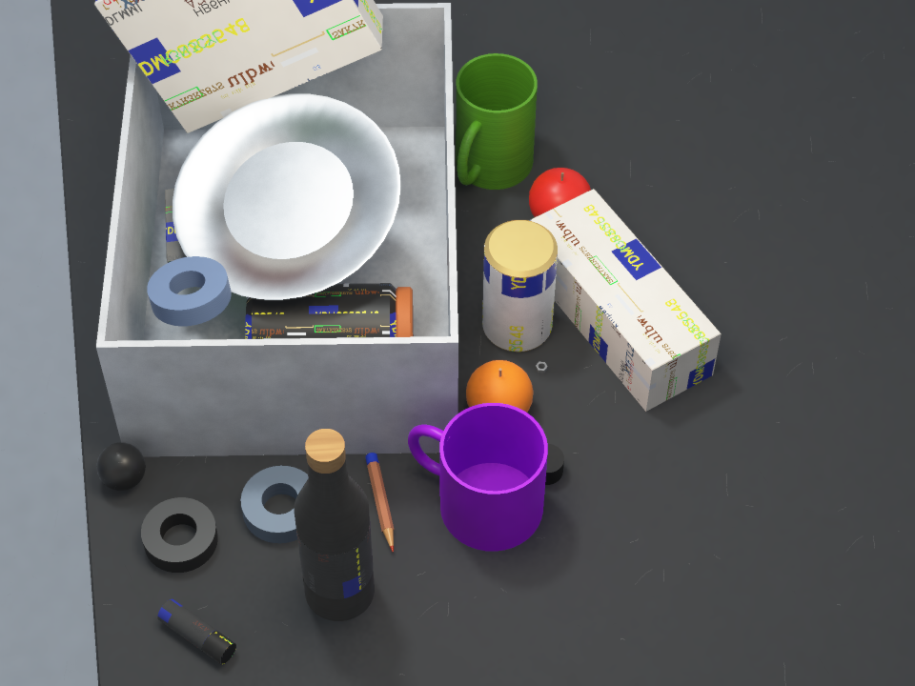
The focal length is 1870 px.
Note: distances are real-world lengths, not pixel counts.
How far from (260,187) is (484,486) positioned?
0.34m

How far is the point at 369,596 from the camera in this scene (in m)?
1.58

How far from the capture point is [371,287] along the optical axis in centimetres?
168.8

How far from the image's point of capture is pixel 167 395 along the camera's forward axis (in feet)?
5.26

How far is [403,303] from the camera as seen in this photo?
5.493 ft

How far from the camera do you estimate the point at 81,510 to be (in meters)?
2.47

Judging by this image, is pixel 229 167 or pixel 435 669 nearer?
pixel 435 669

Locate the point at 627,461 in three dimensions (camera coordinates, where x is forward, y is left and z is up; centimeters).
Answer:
(168.2, -15.3, -10.7)

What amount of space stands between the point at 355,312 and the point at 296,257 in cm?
7.1

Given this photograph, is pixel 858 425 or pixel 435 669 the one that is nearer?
pixel 435 669

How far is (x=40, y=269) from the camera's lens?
2.71 meters

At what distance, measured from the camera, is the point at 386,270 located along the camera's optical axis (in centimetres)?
180.5

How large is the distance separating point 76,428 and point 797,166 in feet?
3.69

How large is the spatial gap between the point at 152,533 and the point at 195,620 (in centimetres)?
9.6

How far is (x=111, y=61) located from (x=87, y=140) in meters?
0.11

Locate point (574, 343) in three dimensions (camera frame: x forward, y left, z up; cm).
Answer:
(175.8, -11.0, 0.0)

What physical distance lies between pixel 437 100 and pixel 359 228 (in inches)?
10.61

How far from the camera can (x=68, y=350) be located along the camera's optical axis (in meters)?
2.62

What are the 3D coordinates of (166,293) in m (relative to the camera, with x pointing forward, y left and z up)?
(1.618, 0.252, 0.043)

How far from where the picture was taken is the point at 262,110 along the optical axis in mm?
1725
